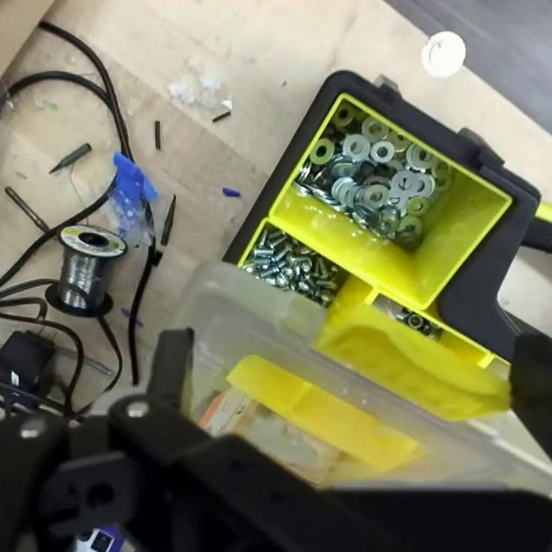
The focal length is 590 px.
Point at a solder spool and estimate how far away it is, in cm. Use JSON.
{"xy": [94, 248], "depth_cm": 45.6}
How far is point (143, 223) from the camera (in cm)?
46.5
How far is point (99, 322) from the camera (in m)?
0.518
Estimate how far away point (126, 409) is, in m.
0.113
